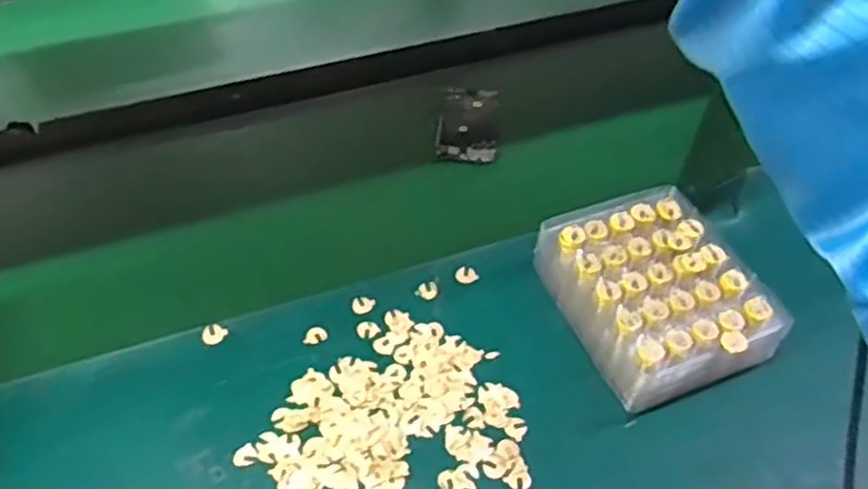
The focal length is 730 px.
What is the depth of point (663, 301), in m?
0.597
